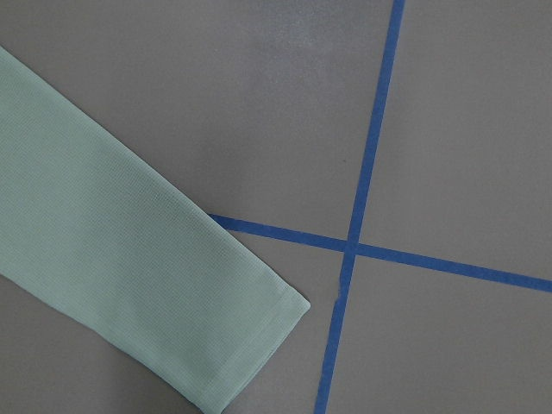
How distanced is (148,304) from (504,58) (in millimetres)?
374

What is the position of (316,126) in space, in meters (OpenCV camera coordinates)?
(0.033, -0.068, 0.342)

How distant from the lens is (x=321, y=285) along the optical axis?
339 mm

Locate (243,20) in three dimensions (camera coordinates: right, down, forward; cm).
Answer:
(-2.9, -15.9, 34.1)

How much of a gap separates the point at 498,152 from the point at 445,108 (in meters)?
0.061

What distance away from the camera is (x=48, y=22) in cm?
33.4

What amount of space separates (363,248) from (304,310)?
72 mm

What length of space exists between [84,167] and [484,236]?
34.5 cm

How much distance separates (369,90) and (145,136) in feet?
0.641

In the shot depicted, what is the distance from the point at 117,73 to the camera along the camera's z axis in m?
0.335

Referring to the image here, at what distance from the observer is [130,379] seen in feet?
1.084

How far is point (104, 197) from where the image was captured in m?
0.332

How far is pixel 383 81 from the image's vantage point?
34.6 centimetres

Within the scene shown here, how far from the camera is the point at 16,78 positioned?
13.04 inches

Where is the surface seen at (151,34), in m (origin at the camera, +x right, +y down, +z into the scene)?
(-0.106, -0.145, 0.337)

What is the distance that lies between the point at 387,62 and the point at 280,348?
26.2 centimetres

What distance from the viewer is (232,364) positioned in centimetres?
33.4

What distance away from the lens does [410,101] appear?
34.6 cm
